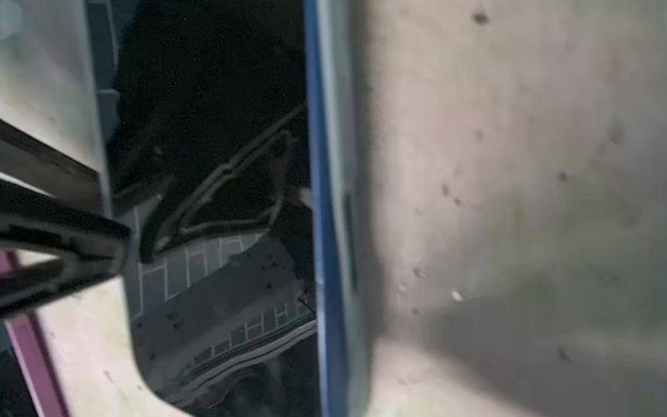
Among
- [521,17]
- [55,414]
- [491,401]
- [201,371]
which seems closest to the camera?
[521,17]

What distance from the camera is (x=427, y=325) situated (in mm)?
112

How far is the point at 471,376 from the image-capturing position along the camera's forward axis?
11.0 cm

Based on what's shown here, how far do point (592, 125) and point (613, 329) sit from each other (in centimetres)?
3.4

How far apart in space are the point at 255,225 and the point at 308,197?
1.5 centimetres

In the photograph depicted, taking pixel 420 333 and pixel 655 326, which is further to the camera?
pixel 420 333

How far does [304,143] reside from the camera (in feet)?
0.352

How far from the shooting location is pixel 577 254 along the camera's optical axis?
0.093m

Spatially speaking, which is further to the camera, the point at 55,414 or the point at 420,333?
the point at 55,414

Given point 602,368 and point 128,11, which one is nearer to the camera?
point 602,368

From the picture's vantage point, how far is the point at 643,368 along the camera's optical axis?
93mm

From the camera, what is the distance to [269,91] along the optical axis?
109 mm

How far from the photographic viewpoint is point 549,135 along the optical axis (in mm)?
90

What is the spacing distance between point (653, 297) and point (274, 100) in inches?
3.05

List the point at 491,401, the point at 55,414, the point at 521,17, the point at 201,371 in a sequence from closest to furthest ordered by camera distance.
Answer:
the point at 521,17 → the point at 491,401 → the point at 201,371 → the point at 55,414

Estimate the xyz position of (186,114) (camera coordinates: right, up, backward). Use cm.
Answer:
(-3.4, 2.0, -11.8)

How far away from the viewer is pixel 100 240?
11.2cm

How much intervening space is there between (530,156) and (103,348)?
0.517 ft

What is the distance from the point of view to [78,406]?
204 millimetres

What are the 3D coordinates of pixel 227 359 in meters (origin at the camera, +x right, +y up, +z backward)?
(-0.026, -0.034, -0.127)

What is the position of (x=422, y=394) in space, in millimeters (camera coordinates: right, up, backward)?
(20, -38, -118)

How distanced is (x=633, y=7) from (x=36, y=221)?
0.362 feet
